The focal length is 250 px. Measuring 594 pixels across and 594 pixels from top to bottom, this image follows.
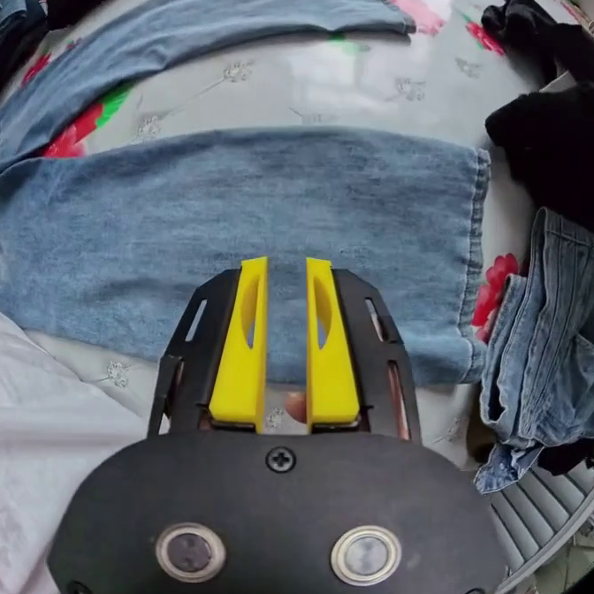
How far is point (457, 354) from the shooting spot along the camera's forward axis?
0.182m

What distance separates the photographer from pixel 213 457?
1.85 inches

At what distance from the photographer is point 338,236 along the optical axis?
192mm

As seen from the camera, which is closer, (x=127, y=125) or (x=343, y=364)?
(x=343, y=364)

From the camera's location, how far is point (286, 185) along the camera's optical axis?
18.8cm

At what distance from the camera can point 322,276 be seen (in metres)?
0.106

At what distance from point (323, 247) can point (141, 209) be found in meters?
0.171

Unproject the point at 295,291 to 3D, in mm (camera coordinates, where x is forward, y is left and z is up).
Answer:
(196, 1, 5)

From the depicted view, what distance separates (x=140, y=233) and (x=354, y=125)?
0.220 m

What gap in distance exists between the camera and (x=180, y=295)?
199 millimetres

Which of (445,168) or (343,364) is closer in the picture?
(343,364)

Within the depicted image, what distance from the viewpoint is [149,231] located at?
194 mm

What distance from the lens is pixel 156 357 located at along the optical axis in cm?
20.5

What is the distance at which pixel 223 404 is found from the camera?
63 millimetres

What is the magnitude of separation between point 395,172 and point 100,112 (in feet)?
1.124

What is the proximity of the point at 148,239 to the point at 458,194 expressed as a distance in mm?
283

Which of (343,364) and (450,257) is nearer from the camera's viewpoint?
(343,364)

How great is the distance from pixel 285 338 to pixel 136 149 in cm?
23.4

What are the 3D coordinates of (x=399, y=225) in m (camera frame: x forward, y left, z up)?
(0.189, -0.085, 0.056)

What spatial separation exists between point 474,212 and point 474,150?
0.060m

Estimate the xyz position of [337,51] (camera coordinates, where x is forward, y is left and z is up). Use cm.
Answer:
(17.1, -4.9, 24.3)
